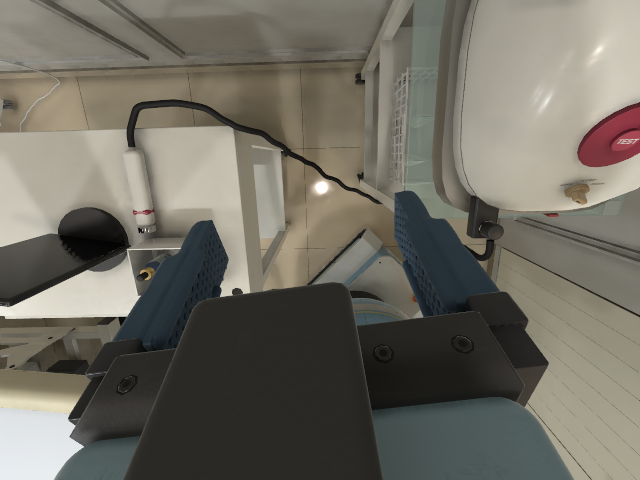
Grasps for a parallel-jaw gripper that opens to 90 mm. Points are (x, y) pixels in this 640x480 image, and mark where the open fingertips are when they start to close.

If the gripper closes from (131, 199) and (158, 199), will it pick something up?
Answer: Yes

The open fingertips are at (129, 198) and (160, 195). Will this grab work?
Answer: Yes

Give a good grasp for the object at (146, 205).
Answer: [[126, 193], [161, 188]]

